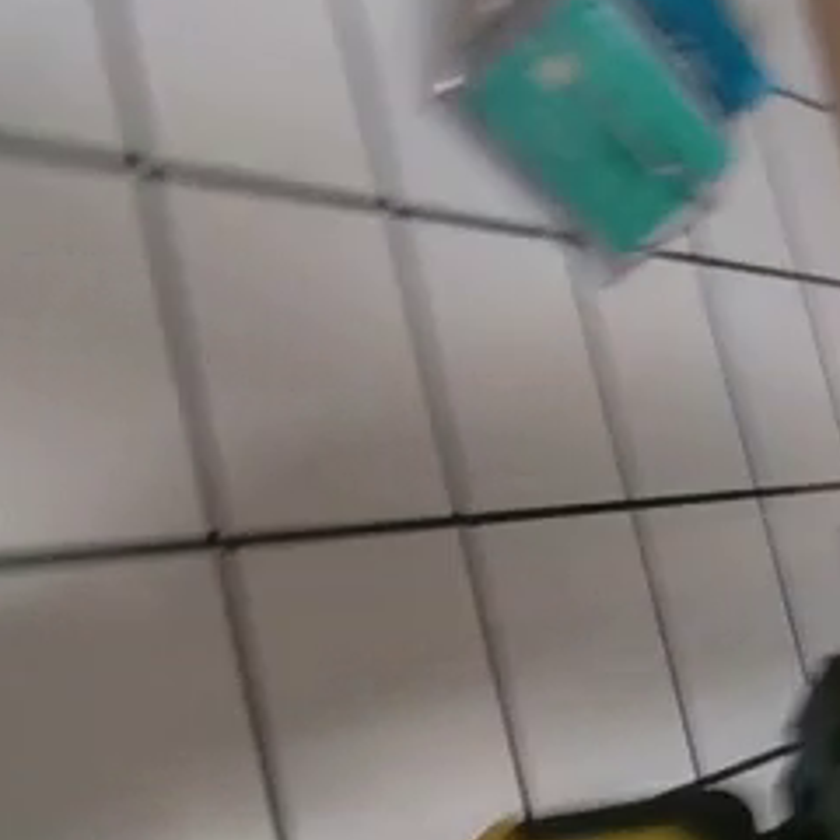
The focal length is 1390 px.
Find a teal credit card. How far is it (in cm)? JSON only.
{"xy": [586, 103], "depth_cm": 46.3}
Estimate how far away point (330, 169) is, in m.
0.415
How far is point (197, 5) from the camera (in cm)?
38.9
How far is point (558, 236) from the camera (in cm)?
49.8
